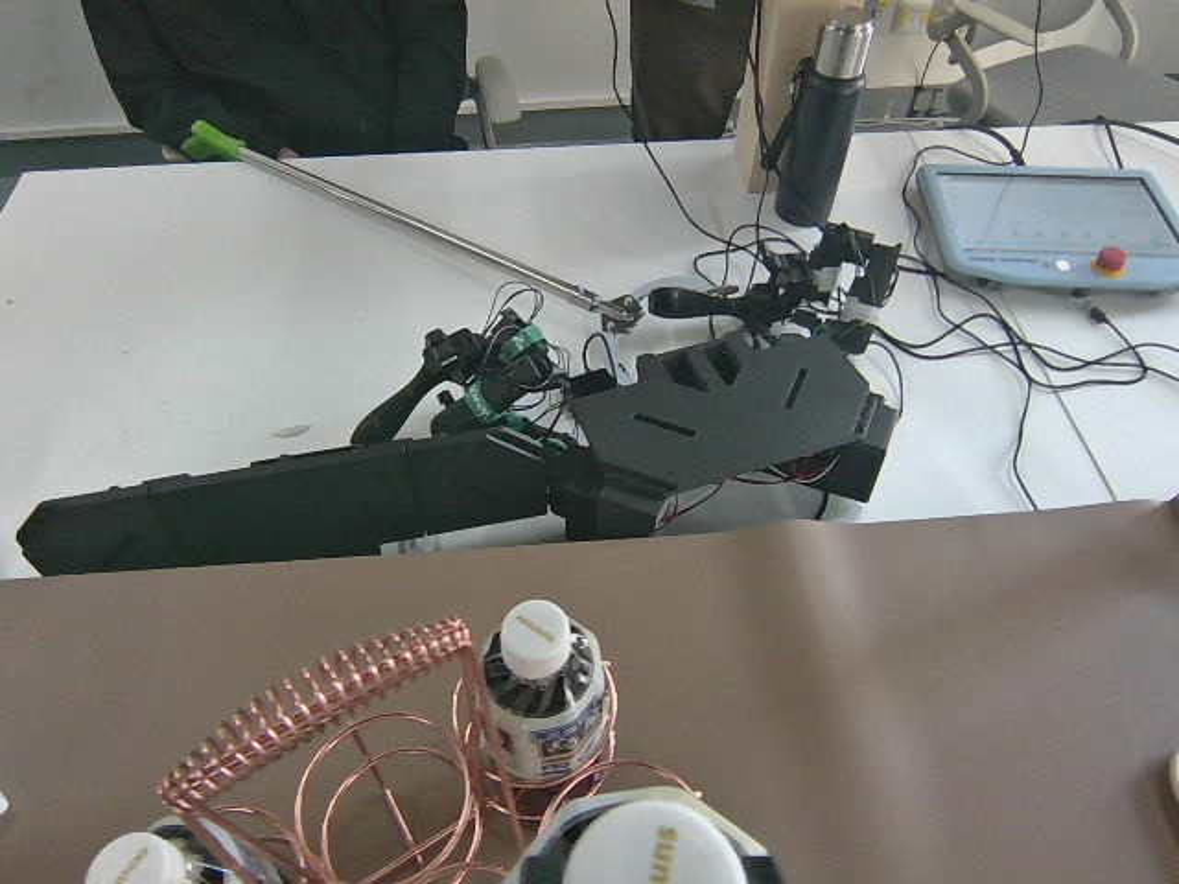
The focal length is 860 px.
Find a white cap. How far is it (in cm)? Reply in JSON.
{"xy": [535, 634], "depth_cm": 37.1}
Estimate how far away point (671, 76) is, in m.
1.379
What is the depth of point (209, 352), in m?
0.901
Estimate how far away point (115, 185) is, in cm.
108.3
